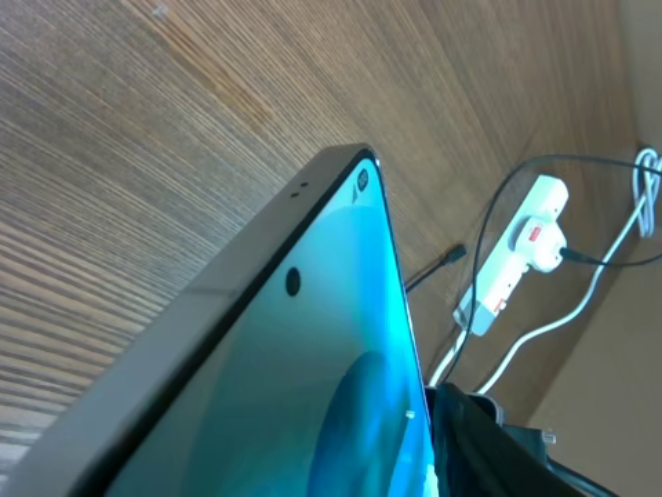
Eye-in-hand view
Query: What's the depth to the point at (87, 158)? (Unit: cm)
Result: Its depth is about 24.1 cm.
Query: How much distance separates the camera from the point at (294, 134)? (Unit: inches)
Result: Somewhere near 12.2 in.
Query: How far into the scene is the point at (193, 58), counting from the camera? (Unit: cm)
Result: I'd estimate 25.5 cm.
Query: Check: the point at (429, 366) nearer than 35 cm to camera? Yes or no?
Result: No.
